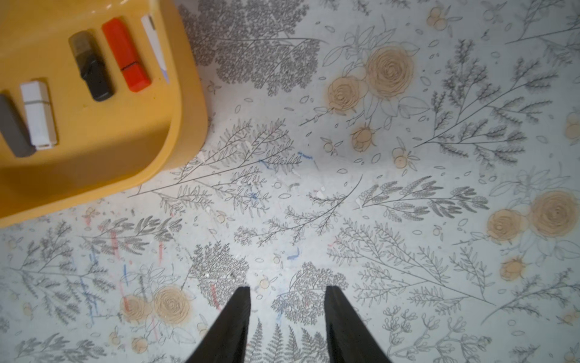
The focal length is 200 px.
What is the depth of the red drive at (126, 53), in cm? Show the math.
Real span ≈ 1.9 cm
Edge pixels: (115, 59), (136, 50)
Span in the image = sqrt((136 - 115)^2 + (59 - 50)^2) = 23 px
Depth = focal length * real span / span in the image = 200 * 1.9 / 23 = 16.5 cm
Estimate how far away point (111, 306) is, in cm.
21.2
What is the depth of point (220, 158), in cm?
18.8
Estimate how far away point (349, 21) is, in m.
0.17
